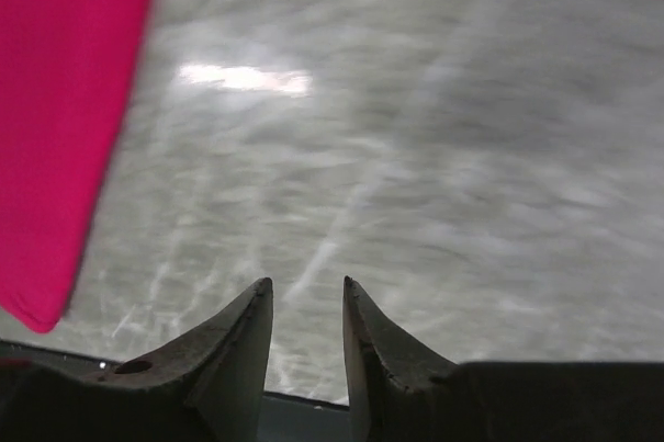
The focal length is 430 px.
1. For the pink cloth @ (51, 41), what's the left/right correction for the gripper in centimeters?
12.1 centimeters to the left.
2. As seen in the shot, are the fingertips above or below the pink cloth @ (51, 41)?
Below.
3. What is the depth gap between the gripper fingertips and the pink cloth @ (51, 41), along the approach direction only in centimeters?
11.3 centimeters.
